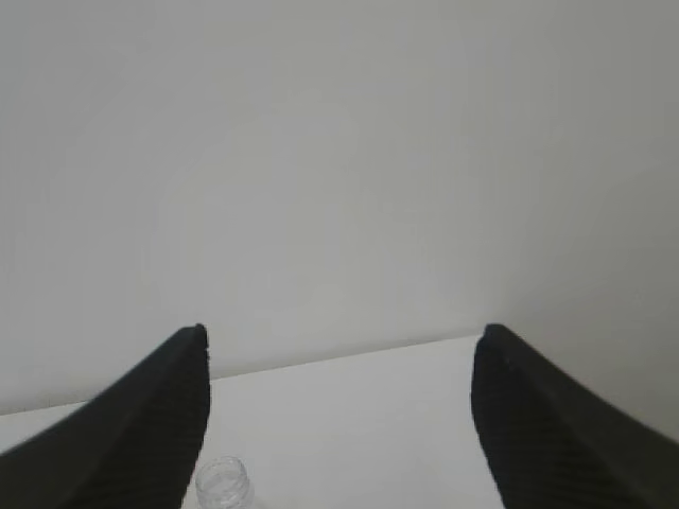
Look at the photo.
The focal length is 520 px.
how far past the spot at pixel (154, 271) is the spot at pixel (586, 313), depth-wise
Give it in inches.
About 3.4 inches

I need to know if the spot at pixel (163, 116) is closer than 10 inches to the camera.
No

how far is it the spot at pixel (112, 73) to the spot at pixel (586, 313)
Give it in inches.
About 23.5 inches

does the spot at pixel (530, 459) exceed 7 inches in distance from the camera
No

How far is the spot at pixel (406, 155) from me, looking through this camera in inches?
About 21.5 inches

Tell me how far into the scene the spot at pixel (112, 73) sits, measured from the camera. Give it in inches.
About 18.5 inches

